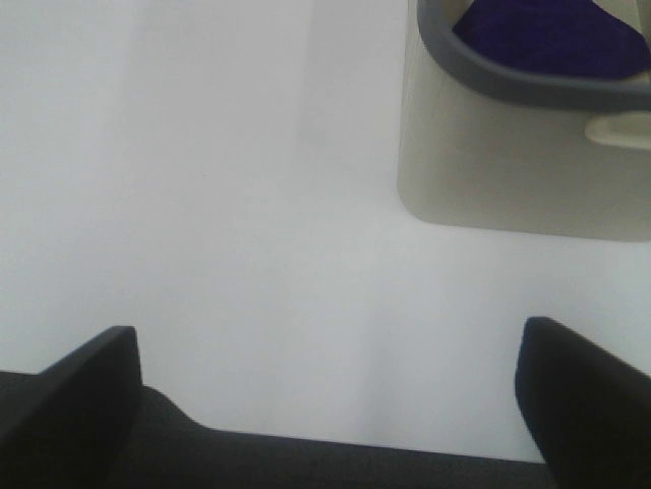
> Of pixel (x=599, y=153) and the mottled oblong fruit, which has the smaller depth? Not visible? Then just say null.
null
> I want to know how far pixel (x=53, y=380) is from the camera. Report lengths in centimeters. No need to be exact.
9 cm.
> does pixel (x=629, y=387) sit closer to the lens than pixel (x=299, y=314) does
Yes.
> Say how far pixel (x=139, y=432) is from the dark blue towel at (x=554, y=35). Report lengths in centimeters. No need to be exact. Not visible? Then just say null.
47 cm.
